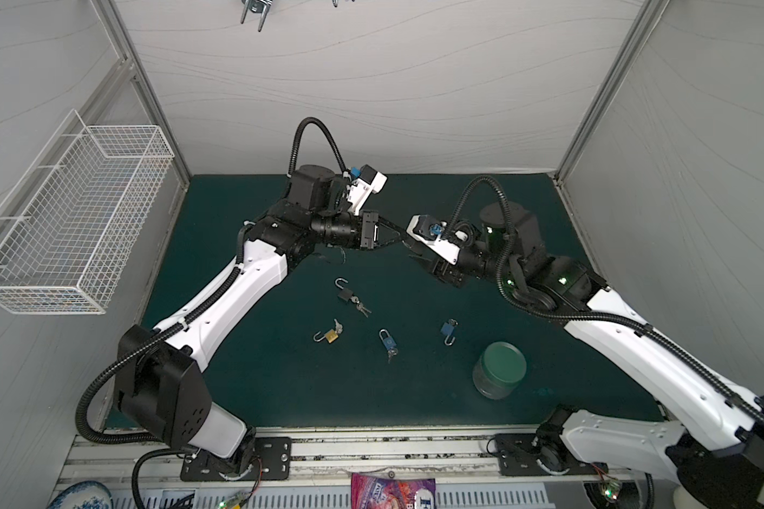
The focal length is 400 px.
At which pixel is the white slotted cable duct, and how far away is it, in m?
(510, 496), 0.718 m
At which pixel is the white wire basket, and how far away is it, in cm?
(65, 234), 69.9 cm
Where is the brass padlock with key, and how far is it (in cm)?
(333, 335), 90.6 cm
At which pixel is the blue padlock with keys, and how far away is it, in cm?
(390, 344), 89.4 cm
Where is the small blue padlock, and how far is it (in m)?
(448, 328), 0.923 m
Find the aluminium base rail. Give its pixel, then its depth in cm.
(316, 453), 76.4 cm
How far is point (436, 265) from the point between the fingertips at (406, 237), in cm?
9.5
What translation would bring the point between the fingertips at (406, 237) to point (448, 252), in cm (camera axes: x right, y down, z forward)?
5.4, 1.7, -9.4
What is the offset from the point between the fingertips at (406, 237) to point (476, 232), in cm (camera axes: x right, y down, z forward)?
10.8, -1.3, -6.0
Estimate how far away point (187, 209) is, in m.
1.179
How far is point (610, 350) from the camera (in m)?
0.472
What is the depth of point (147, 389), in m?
0.451
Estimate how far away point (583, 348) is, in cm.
49.8
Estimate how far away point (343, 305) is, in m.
0.969
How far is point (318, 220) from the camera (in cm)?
64.3
